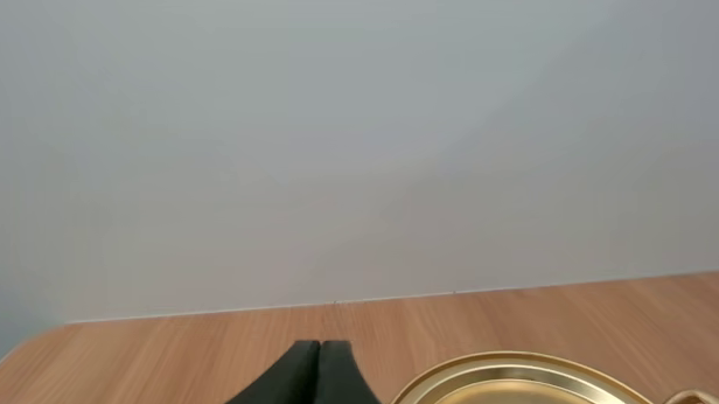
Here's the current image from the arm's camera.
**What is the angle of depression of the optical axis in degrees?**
20°

